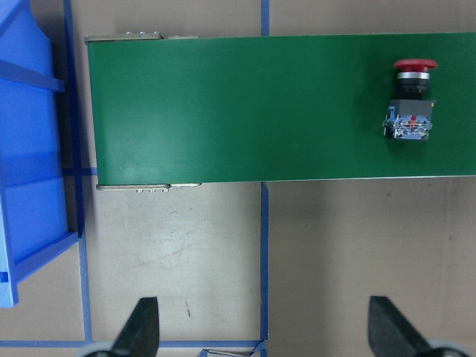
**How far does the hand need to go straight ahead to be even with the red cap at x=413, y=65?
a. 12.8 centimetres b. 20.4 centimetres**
b

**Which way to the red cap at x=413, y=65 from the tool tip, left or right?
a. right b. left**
a

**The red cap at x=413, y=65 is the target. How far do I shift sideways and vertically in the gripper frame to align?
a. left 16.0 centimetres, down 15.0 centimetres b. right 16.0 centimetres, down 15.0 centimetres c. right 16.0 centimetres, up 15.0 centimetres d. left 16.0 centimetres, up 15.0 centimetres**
c

